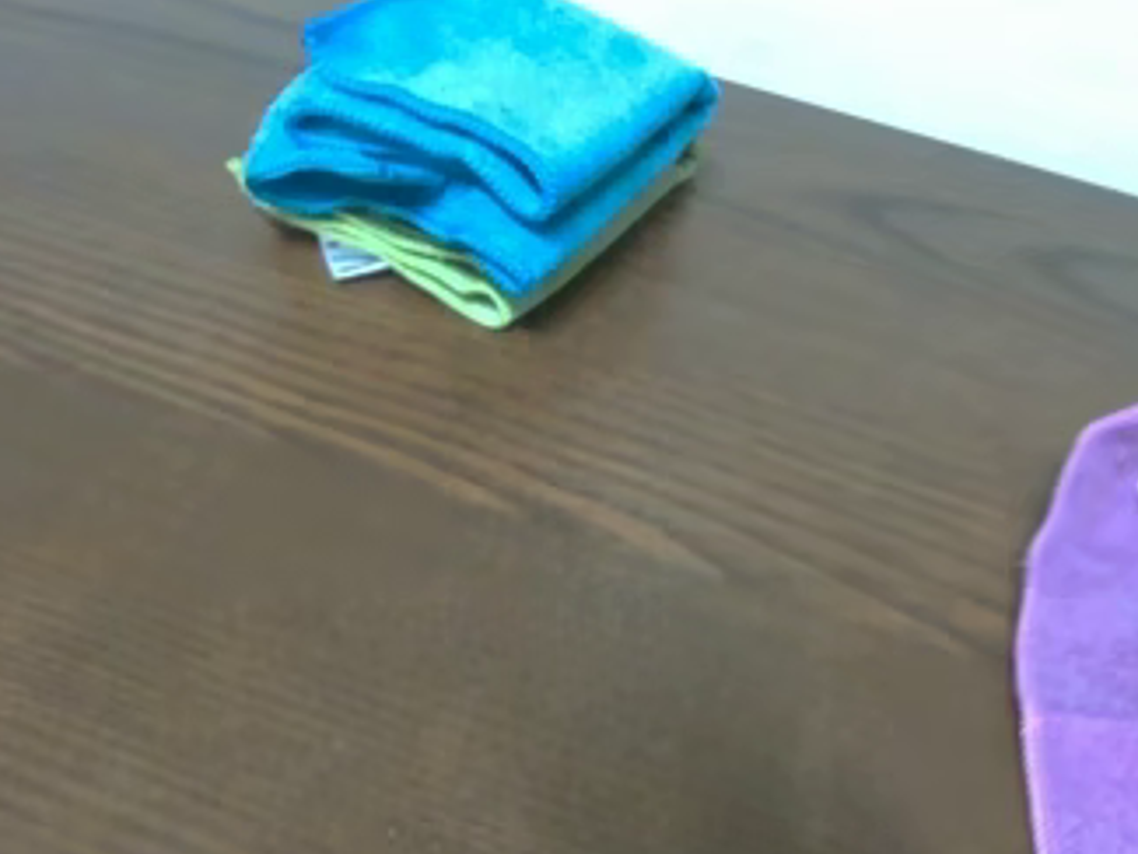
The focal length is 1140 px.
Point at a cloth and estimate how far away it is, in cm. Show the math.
Pixel: (484, 117)
Edges: (308, 49), (629, 205)
Span in pixels = sqrt((629 - 308)^2 + (205 - 49)^2) = 357 px
Real span: about 11.5 cm
Distance = focal length * real span / span in pixels = 1140 * 11.5 / 357 = 36.7 cm
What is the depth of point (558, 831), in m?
0.257
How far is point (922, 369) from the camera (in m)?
0.419
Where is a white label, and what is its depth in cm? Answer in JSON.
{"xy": [355, 260], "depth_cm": 39.4}
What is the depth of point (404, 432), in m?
0.344
